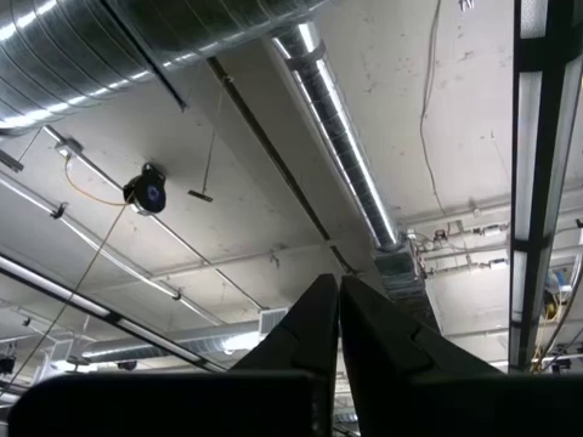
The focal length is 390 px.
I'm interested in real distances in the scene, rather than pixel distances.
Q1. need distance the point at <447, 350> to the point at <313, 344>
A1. 22 millimeters

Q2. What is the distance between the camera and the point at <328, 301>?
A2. 86 millimeters

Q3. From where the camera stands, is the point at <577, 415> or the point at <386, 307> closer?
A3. The point at <577, 415>

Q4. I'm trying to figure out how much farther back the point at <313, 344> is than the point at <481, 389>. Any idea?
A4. 26 millimeters

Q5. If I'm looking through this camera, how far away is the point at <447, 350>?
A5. 63 millimeters

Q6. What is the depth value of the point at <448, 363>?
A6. 61 millimeters

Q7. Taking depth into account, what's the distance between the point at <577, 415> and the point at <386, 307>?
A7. 46 millimeters

